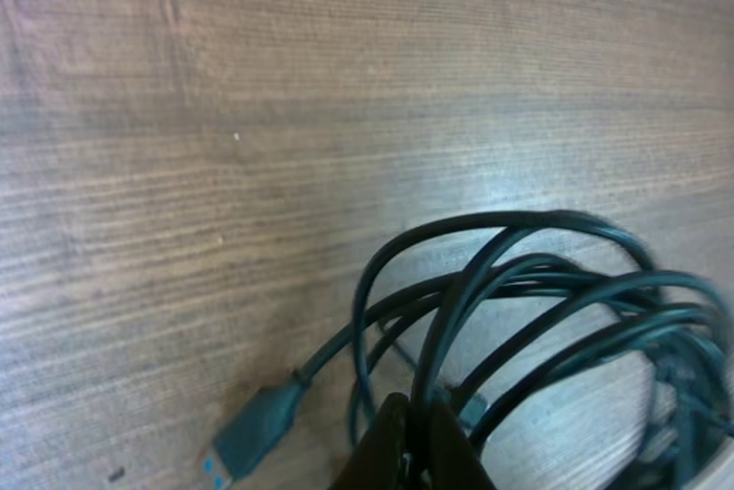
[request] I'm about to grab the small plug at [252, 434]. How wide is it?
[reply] It measures about 1.6 centimeters.
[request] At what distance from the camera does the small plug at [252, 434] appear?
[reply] Around 14.5 centimeters.
